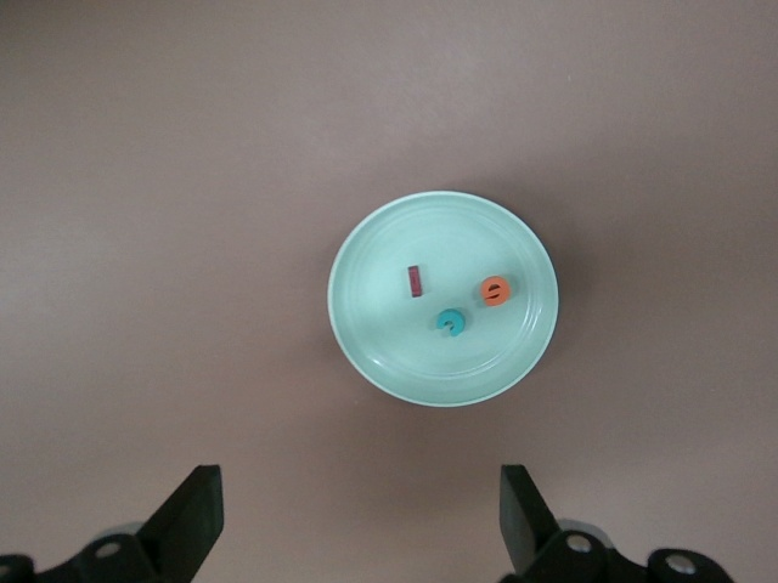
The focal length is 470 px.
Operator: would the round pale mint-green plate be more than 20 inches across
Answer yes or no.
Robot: No.
